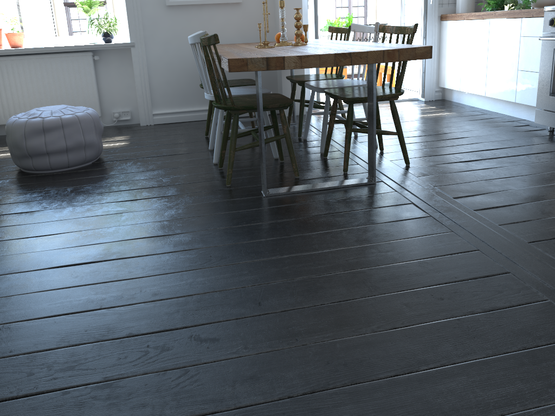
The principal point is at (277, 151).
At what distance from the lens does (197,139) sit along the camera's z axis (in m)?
3.83

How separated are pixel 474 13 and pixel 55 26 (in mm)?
3940

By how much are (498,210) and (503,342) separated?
97 centimetres

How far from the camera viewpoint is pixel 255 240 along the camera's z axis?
197 cm

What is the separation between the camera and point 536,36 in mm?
3633

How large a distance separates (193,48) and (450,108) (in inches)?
106

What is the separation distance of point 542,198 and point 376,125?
1125 mm

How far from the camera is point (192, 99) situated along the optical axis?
456cm

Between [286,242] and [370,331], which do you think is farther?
[286,242]

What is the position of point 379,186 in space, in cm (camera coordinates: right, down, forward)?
(54, 19, 254)

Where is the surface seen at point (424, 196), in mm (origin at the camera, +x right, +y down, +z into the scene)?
(720, 222, 2343)

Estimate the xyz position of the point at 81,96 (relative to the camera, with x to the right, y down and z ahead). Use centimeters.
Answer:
(-179, -50, 437)

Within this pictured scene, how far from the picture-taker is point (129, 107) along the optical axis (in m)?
4.56

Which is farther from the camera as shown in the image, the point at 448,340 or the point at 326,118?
the point at 326,118

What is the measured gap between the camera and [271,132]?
3.11m

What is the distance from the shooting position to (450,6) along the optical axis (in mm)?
4881

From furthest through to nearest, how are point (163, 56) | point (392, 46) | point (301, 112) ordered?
point (163, 56), point (301, 112), point (392, 46)

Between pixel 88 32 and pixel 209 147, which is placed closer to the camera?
pixel 209 147

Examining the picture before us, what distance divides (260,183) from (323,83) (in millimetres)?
1061

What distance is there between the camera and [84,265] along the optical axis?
1.82m

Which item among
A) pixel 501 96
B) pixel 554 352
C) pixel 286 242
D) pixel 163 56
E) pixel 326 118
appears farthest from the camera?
pixel 163 56

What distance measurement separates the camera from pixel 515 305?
1.44 metres

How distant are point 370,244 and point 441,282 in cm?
35
